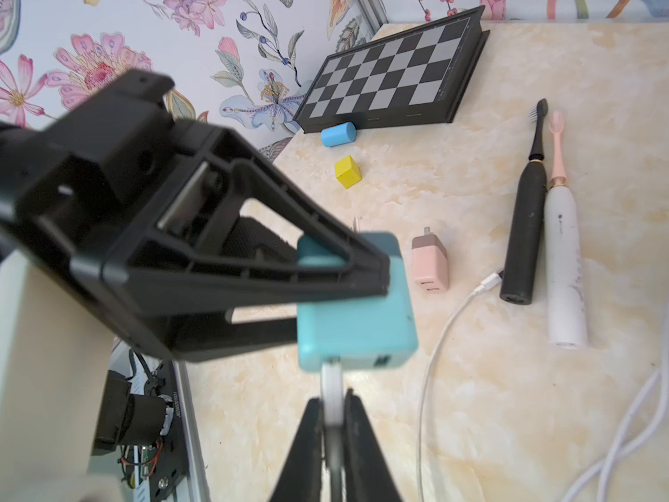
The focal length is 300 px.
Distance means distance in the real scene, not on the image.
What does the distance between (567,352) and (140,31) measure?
0.707m

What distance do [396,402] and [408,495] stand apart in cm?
6.7

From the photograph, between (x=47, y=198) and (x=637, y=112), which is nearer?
(x=47, y=198)

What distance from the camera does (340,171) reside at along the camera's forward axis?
44.9 centimetres

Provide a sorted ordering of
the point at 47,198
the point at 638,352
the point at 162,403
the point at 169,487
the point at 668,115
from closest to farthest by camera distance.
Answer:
the point at 47,198 → the point at 638,352 → the point at 668,115 → the point at 169,487 → the point at 162,403

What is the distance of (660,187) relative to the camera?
0.814ft

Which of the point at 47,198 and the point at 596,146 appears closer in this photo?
the point at 47,198

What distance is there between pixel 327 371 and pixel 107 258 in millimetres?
67

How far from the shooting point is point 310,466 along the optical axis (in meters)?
0.068

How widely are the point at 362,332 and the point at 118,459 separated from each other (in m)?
0.626

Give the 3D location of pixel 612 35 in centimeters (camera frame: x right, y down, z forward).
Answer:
(30.5, -22.0, 32.7)

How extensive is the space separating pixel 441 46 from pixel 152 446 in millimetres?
699

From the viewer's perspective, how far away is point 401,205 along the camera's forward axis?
395 mm

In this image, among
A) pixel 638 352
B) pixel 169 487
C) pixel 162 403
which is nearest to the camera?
pixel 638 352

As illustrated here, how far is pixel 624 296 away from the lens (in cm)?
23.3

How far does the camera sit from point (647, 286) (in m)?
0.228

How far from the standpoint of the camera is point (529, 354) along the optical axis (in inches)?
9.91

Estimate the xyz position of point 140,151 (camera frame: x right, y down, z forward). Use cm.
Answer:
(-5.7, -2.7, 8.8)

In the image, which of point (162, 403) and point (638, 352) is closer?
point (638, 352)

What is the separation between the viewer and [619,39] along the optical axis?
320 mm

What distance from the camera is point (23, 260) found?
7.9cm

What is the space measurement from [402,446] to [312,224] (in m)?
0.256

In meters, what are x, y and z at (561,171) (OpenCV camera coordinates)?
(0.216, -0.070, 0.285)
